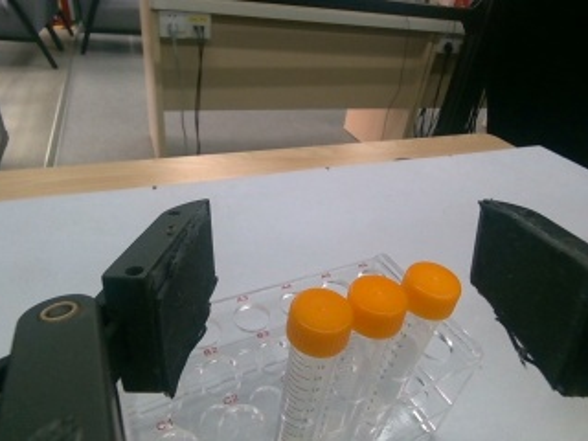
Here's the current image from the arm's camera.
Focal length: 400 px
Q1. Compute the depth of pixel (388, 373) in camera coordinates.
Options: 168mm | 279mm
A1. 168mm

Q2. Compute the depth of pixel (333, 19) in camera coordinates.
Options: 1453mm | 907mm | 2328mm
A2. 1453mm

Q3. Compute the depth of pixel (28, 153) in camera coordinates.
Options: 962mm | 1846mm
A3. 1846mm

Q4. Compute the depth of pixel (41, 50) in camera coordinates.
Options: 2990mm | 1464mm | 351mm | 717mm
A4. 2990mm

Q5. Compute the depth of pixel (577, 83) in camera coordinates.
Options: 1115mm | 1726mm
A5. 1115mm

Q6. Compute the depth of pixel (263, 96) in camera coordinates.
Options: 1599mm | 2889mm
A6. 1599mm

